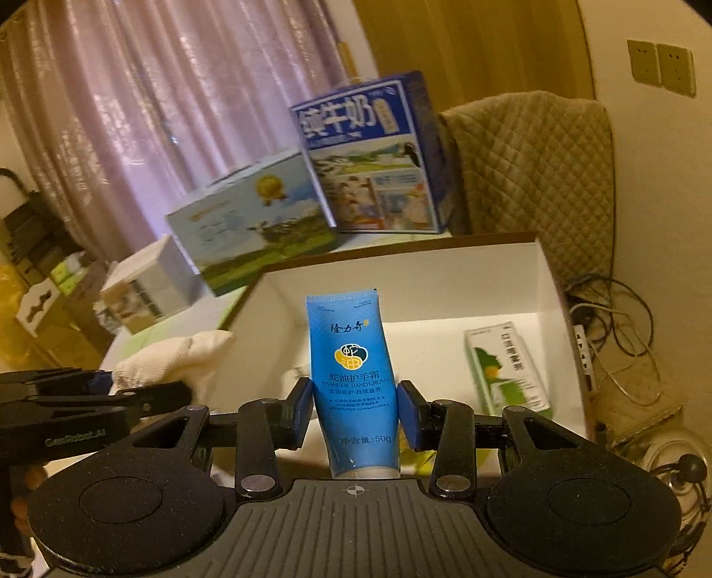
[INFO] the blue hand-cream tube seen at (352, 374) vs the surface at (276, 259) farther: the surface at (276, 259)
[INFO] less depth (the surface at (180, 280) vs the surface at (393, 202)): the surface at (393, 202)
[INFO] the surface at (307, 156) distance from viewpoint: 570 mm
